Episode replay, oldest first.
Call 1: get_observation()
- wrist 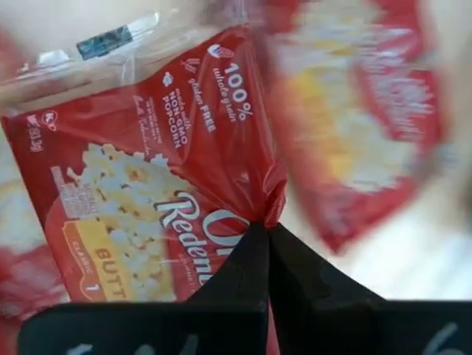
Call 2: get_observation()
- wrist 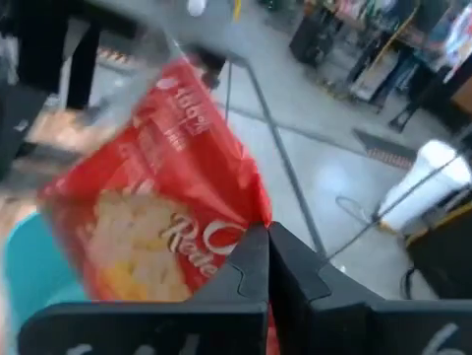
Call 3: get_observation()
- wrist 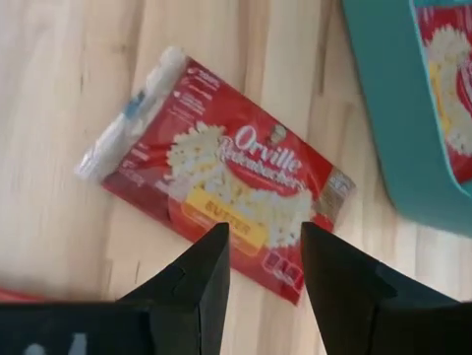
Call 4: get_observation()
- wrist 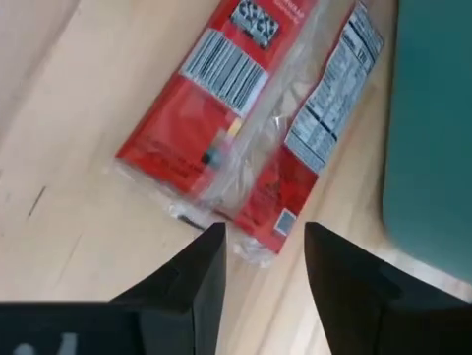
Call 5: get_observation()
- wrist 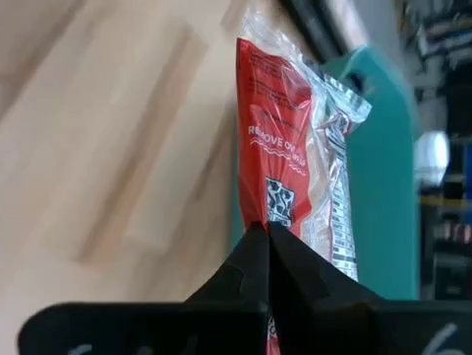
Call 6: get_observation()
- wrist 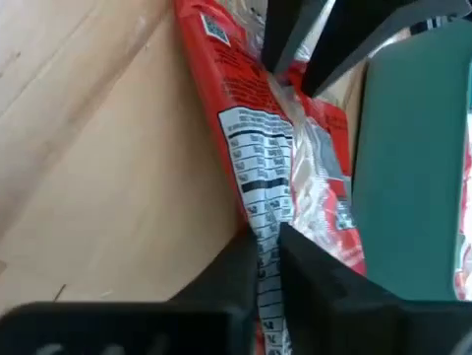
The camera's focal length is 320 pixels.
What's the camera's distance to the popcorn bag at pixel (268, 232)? about 3.8 inches
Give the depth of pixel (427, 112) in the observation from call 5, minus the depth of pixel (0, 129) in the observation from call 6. 150.6 inches
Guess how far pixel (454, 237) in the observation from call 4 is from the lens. about 6.6 inches
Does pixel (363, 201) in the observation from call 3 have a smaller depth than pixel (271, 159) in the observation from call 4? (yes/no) no
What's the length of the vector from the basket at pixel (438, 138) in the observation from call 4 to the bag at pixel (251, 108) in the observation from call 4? about 4.2 inches
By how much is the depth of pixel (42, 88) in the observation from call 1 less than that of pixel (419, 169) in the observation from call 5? 78.3 inches
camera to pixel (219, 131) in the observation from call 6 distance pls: about 4.0 inches
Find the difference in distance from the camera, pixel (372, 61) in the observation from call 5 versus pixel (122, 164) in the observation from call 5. about 2.0 inches
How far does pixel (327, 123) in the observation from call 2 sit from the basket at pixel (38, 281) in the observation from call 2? about 122.4 inches
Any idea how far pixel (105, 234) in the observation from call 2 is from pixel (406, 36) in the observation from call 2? about 159.8 inches
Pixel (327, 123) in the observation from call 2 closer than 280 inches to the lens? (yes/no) yes
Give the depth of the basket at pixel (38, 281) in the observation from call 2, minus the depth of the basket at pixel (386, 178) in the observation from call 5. -3.0 inches
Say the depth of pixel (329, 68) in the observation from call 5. about 9.8 inches
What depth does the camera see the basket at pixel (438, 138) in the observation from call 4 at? about 6.9 inches
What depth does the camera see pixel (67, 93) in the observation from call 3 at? about 7.9 inches
